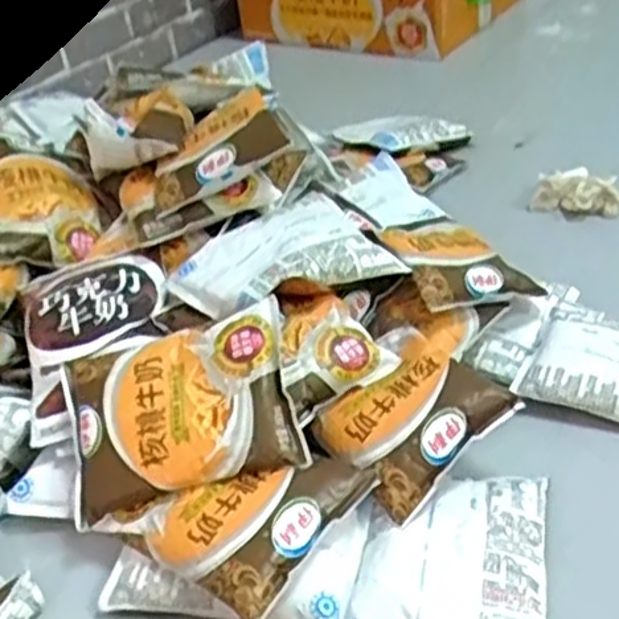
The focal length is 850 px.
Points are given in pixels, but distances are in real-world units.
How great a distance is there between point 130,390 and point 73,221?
18.1 cm

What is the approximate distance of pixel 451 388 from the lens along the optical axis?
0.459 metres

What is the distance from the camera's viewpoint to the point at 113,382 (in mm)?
472

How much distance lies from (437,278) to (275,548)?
0.665 ft

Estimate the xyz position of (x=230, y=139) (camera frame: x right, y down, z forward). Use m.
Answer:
(-0.051, -0.111, 0.555)

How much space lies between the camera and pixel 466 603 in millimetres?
391

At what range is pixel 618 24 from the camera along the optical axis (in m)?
1.068

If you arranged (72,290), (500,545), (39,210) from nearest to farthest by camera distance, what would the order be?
(500,545) → (72,290) → (39,210)

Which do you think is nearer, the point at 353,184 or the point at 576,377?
the point at 576,377

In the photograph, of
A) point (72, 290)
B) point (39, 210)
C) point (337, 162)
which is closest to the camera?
point (72, 290)

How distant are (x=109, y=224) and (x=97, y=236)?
25mm

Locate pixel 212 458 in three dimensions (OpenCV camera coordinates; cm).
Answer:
(-5.0, 7.6, 43.8)

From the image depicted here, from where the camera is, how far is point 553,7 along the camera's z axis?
112.0cm

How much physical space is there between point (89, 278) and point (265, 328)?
14.0 centimetres

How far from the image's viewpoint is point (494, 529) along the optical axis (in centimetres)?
42.5

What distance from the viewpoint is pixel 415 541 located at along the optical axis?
418 mm

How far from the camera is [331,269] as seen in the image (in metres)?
0.501

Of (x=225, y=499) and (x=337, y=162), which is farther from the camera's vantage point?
(x=337, y=162)

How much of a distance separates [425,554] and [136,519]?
15.1 centimetres

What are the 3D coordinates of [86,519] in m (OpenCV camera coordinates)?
(-0.117, 0.110, 0.454)

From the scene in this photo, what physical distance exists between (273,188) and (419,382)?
0.599 ft

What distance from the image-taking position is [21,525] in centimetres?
49.5
